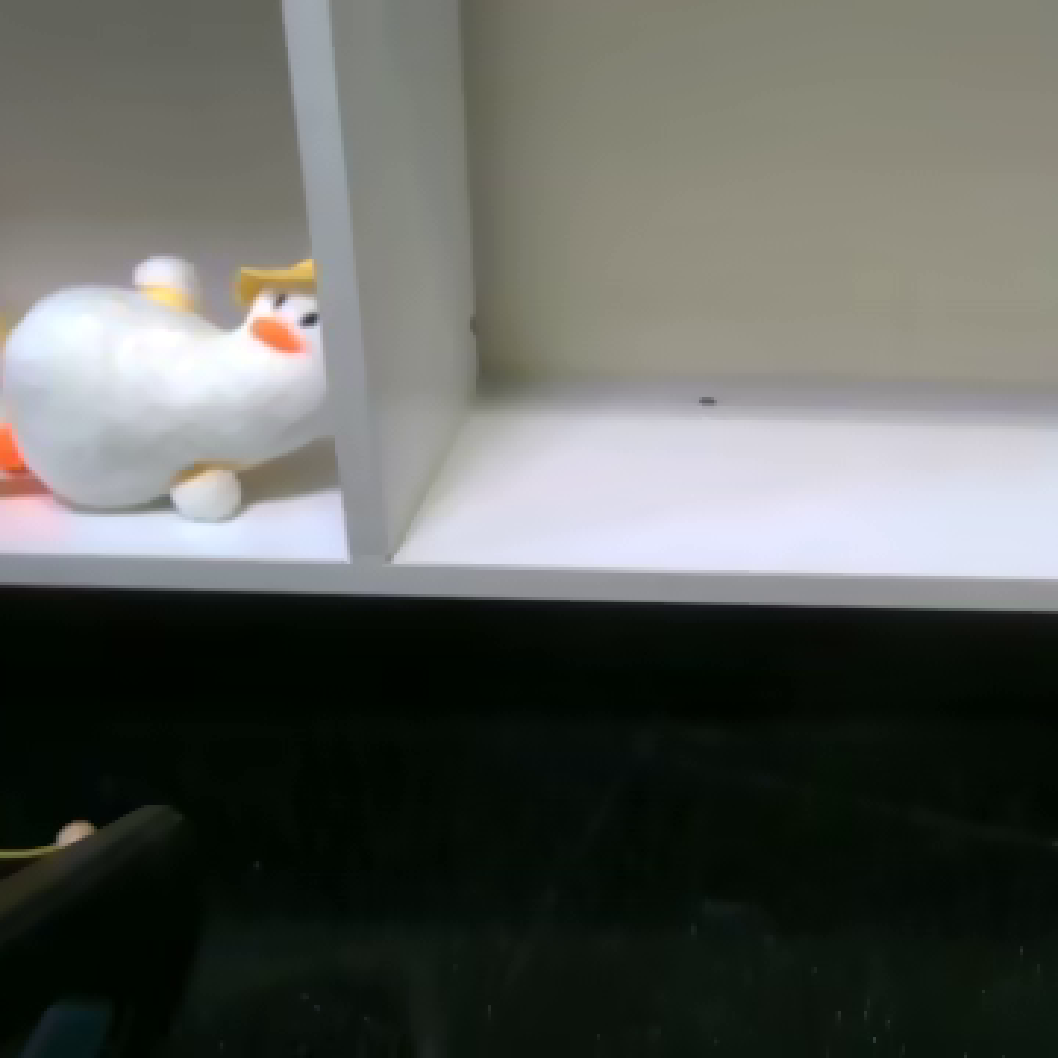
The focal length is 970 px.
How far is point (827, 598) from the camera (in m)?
0.320
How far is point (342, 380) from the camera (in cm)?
29.0
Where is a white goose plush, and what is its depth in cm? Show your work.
Pixel: (157, 401)
Opposite edges: (89, 507), (94, 290)
Apparent size = √((94 - 89)² + (507 - 290)²) = 217 px
Actual size ≈ 7.4 cm
Distance = focal length × actual size / apparent size = 970 × 7.4 / 217 = 33.1 cm
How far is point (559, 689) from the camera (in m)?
0.402
